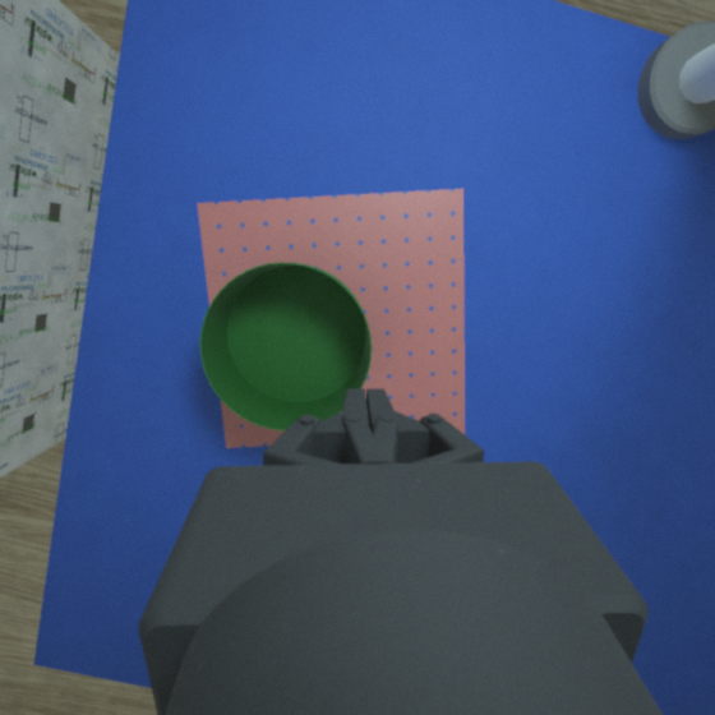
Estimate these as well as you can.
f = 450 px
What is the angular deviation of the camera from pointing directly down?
12 degrees

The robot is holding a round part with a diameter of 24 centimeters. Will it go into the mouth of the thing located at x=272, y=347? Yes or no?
no

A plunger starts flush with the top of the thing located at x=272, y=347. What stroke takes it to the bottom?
7 centimeters

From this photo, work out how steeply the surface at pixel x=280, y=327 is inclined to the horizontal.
0 degrees

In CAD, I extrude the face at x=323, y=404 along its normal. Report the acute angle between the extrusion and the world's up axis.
87 degrees

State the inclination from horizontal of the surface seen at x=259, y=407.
89 degrees

